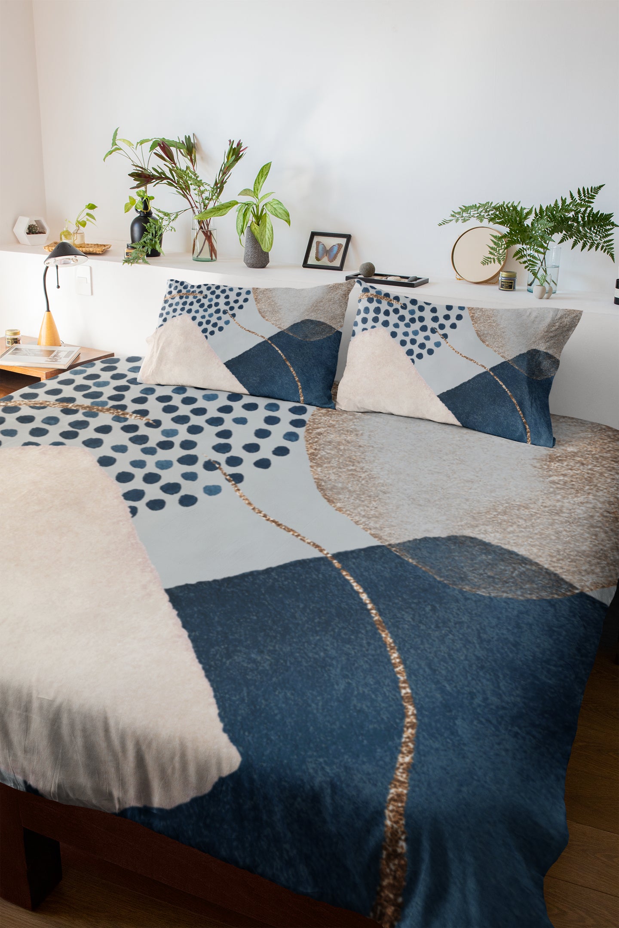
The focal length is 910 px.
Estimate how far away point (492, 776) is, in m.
1.654
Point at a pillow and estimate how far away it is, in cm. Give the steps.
Pixel: (456, 364)
Opposite edges: (348, 351), (554, 373)
Size in the image = √((554 - 348)² + (373 - 351)²) = 207 px
True size ≈ 62.7 cm
Distance = focal length × true size / size in the image = 910 × 62.7 / 207 = 275.6 cm
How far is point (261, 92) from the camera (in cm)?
348.0
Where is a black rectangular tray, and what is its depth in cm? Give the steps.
Pixel: (384, 280)
Opposite edges: (346, 277), (427, 282)
Size in the image = √((427 - 346)² + (282 - 277)²) = 81 px
True size ≈ 28.3 cm
Distance = focal length × true size / size in the image = 910 × 28.3 / 81 = 317.9 cm
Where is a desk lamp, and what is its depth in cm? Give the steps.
Pixel: (56, 261)
Opposite edges: (44, 344), (67, 241)
Size in the image = √((67 - 44)² + (344 - 241)²) = 106 px
True size ≈ 38.5 cm
Distance = focal length × true size / size in the image = 910 × 38.5 / 106 = 330.5 cm
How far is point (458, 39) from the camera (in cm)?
313.3
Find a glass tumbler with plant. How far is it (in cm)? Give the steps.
Pixel: (180, 179)
Opposite edges: (117, 129), (215, 259)
Size in the image = √((215 - 117)² + (259 - 129)²) = 163 px
True size ≈ 64.4 cm
Distance = focal length × true size / size in the image = 910 × 64.4 / 163 = 359.5 cm
